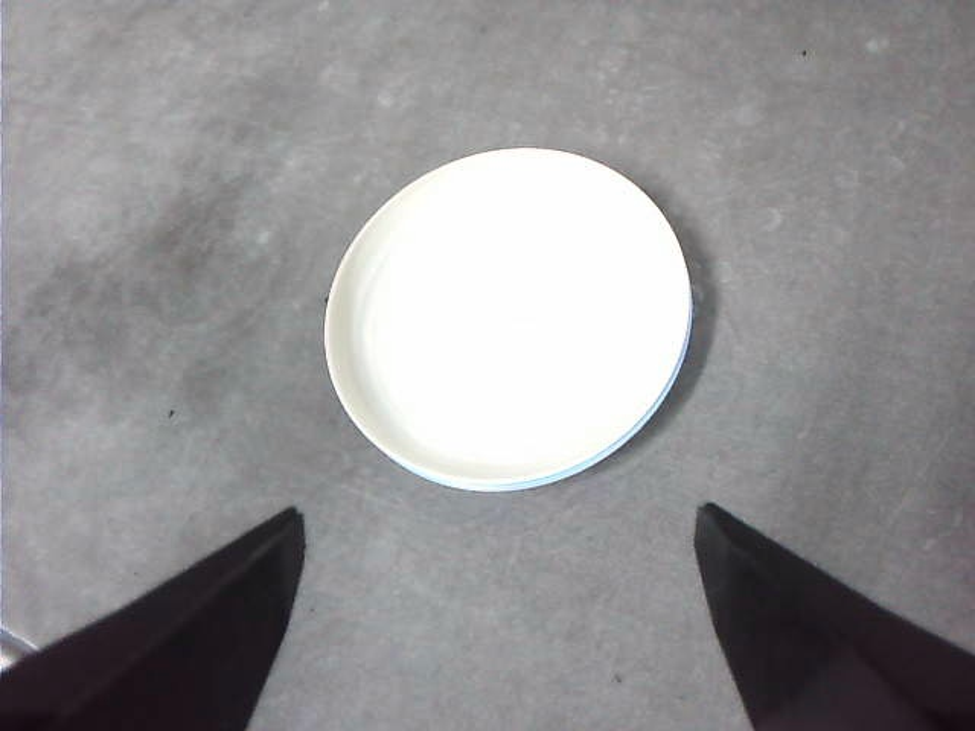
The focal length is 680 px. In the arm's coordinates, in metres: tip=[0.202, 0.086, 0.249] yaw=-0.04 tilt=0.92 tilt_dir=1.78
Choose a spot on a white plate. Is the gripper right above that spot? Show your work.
White plate: at (506, 316)
Going straight down, the gripper lands at: (651, 660)
Offset right in the image ≈ -0.063 m
Offset up in the image ≈ 0.186 m
Image right, in the arm's axes = (cos(yaw), sin(yaw)) = (cos(-0.04), sin(-0.04)) = (0.999, -0.040)
Image up, in the arm's axes = (-sin(yaw), cos(yaw)) = (0.040, 0.999)
Move = offset right × image right + offset up × image up = -0.063 × (0.999, -0.040) + 0.186 × (0.040, 0.999) = (-0.055, 0.188) m
New position = tip + move = (0.202, 0.086) + (-0.055, 0.188) = (0.147, 0.274) m
Distance to move = √((-0.055)² + 0.188²) = 0.196 m
Lined up (within 0.02 m)? 0.196 ≥ 0.02, so no
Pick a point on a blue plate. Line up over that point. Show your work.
Blue plate: at (675, 358)
Going straight down, the gripper lands at: (651, 660)
Offset right in the image ≈ 0.029 m
Offset up in the image ≈ 0.137 m
Image right, in the arm's axes = (cos(yaw), sin(yaw)) = (cos(-0.04), sin(-0.04)) = (0.999, -0.040)
Image up, in the arm's axes = (-sin(yaw), cos(yaw)) = (0.040, 0.999)
Move = offset right × image right + offset up × image up = 0.029 × (0.999, -0.040) + 0.137 × (0.040, 0.999) = (0.034, 0.136) m
New position = tip + move = (0.202, 0.086) + (0.034, 0.136) = (0.236, 0.222) m
Distance to move = √(0.034² + 0.136²) = 0.140 m
Lined up before moving (within 0.02 m)? 0.140 ≥ 0.02, so no
